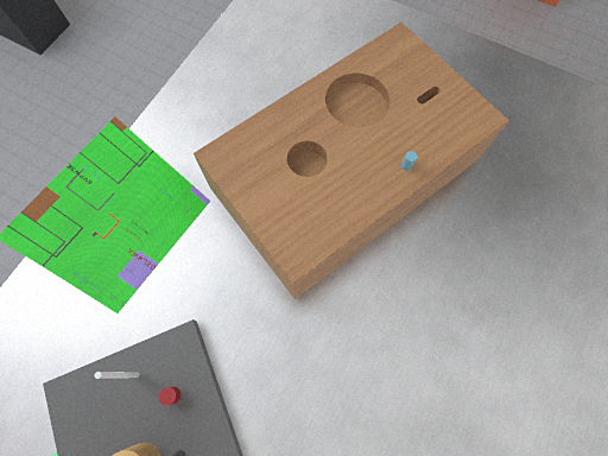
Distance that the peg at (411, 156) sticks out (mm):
15
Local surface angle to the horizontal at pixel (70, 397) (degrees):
0
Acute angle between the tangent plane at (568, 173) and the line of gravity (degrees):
90
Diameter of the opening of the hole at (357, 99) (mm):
53
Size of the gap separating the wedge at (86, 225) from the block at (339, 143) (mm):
7
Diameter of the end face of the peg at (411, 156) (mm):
9
